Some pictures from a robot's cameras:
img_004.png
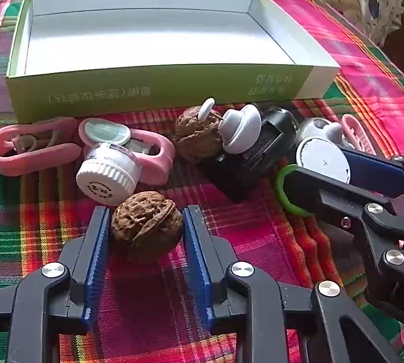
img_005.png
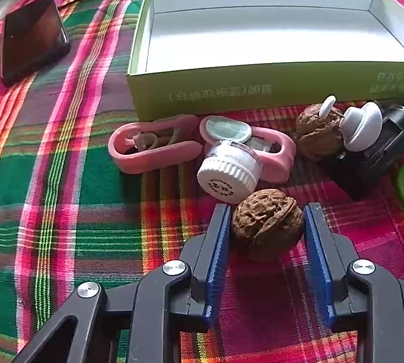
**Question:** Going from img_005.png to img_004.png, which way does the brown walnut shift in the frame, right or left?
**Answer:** Left

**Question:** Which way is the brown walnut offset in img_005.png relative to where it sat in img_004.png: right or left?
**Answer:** Right

